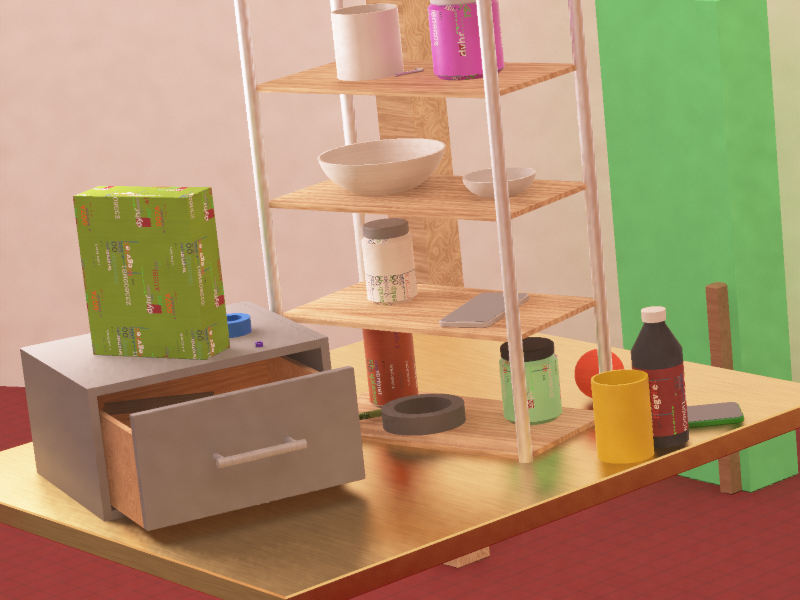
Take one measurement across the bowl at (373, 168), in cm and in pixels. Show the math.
Physical size ≈ 14.6 cm
Edges: (325, 173), (439, 162)
Size in the image = √((439 - 325)² + (173 - 162)²) = 115 px
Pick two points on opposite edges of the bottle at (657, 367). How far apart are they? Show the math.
Physical size ≈ 17.4 cm
Edges: (652, 307), (664, 447)
Size in the image = √((664 - 652)² + (447 - 307)²) = 141 px
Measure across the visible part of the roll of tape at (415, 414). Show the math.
Physical size ≈ 10.7 cm
Edges: (382, 418), (464, 410)
Size in the image = √((464 - 382)² + (418 - 410)²) = 82 px
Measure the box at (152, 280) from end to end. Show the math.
Physical size ≈ 21.2 cm
Edges: (141, 186), (161, 357)
Size in the image = √((161 - 141)² + (357 - 186)²) = 172 px
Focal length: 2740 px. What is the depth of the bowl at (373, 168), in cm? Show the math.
Distance = focal length × physical size / size in the image = 2740 × 14.6 / 115 = 347.9 cm
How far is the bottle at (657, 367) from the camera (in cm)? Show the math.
Distance = focal length × physical size / size in the image = 2740 × 17.4 / 141 = 338.1 cm
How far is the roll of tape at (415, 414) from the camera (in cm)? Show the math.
Distance = focal length × physical size / size in the image = 2740 × 10.7 / 82 = 357.5 cm
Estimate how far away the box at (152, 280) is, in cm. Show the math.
Distance = focal length × physical size / size in the image = 2740 × 21.2 / 172 = 337.7 cm
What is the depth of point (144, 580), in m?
5.21
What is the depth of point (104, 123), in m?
6.39
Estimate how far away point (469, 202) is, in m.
3.41
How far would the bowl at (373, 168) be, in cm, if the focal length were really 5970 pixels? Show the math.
Distance = focal length × physical size / size in the image = 5970 × 14.6 / 115 = 757.9 cm
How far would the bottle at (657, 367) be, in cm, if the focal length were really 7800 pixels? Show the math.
Distance = focal length × physical size / size in the image = 7800 × 17.4 / 141 = 962.6 cm
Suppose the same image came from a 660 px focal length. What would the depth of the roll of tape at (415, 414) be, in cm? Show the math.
Distance = focal length × physical size / size in the image = 660 × 10.7 / 82 = 86.1 cm
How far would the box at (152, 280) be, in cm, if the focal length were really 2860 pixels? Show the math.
Distance = focal length × physical size / size in the image = 2860 × 21.2 / 172 = 352.5 cm
